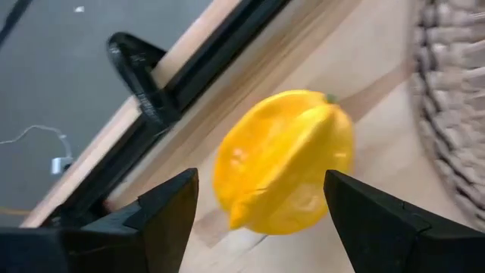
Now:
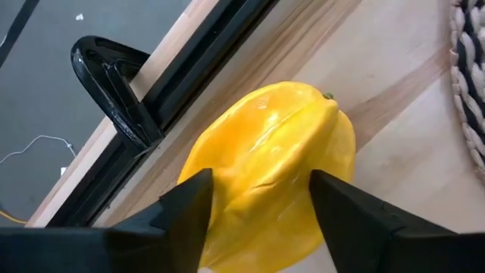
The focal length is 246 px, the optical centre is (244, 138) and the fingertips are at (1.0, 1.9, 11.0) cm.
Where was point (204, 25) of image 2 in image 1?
[217, 30]
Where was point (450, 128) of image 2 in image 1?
[411, 120]
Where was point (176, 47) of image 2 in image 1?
[192, 47]
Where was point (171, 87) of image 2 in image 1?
[188, 78]
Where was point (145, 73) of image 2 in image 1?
[164, 66]
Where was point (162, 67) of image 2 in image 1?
[180, 63]
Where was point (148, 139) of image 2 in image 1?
[167, 120]
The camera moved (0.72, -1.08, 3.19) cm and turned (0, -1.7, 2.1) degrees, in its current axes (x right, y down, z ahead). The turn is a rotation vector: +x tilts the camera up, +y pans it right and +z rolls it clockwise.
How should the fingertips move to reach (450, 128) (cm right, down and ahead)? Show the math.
In image 1: (411, 120)
Lens distortion: small
With the camera's turn undone = (411, 120) rotated by (0, 1.7, -2.1) degrees = (421, 113)
Disparity in x = 421 - 450 = -29 px
Pixels from centre = 421 - 244 = 177 px
Depth = (focal length * move right - pixels from centre * move ahead) / disparity = (246 * 0.72 - 177 * 3.19) / (-29) = (177.12 - 564.63) / (-29) = -387.51 / (-29) = 13.4 cm
Right of the camera ≈ 11.4 cm
Down from the camera ≈ -0.6 cm
From the fingertips = (right, down, depth) - fingertips = (11.4, -0.6, 13.4) - (1.0, 1.9, 11.0) = (10.4, -2.5, 2.4) cm
If I closed now, would that point be between the fingertips? no
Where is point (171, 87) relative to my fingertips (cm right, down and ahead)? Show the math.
In image 1: (188, 78)
Lens distortion: small
With the camera's turn undone = (188, 78) rotated by (0, 1.7, -2.1) degrees = (193, 80)
Disparity in x = 193 - 171 = 22 px
Pixels from centre = 193 - 244 = -51 px
Depth = (focal length * move right - pixels from centre * move ahead) / disparity = (246 * 0.72 - (-51) * 3.19) / 22 = (177.12 - (-162.69)) / 22 = 339.81 / 22 = 15.4 cm
Right of the camera = (x - centre x) * depth / focal length = (171 - 244) * 15.4 / 246 = -4.6 cm
Down from the camera = (y - centre y) * depth / focal length = (87 - 138) * 15.4 / 246 = -3.2 cm
From the fingertips = (right, down, depth) - fingertips = (-4.6, -3.2, 15.4) - (1.0, 1.9, 11.0) = (-5.6, -5.1, 4.4) cm
If I closed now, would that point be between the fingertips? no
